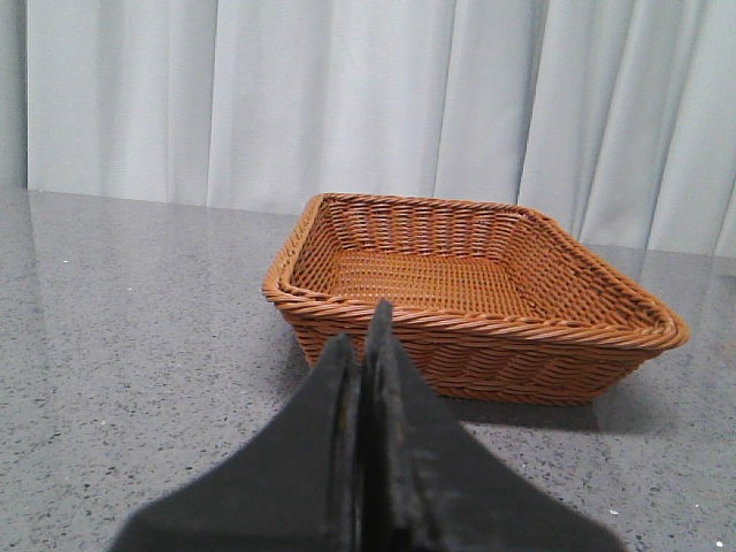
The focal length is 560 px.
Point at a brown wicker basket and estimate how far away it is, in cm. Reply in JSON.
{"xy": [558, 307], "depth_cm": 44.1}
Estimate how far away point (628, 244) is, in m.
0.805
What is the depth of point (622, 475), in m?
0.288
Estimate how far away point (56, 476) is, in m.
0.251
